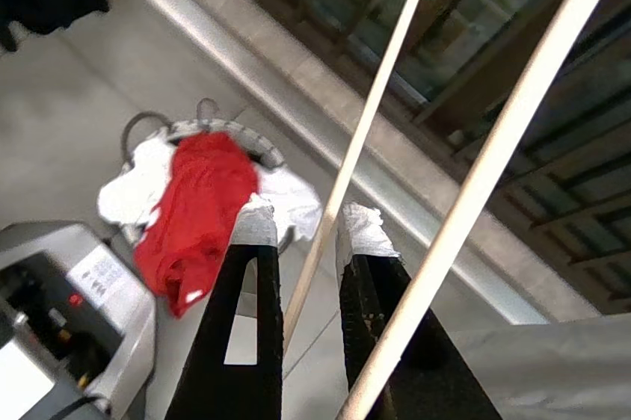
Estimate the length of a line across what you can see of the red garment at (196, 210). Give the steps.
Actual size ≈ 38.0 cm
Endpoints: (159, 294), (230, 138)
Size in the image = √((230 − 159)² + (294 − 138)²) = 171 px
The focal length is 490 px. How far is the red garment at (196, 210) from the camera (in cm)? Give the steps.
Distance from the camera = focal length × actual size ÷ size in the image = 490 × 38.0 ÷ 171 = 108.9 cm
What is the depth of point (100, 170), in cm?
141.1
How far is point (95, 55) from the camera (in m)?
1.48
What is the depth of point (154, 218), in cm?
106.0
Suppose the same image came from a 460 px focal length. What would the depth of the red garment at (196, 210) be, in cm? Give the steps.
Distance from the camera = focal length × actual size ÷ size in the image = 460 × 38.0 ÷ 171 = 102.2 cm
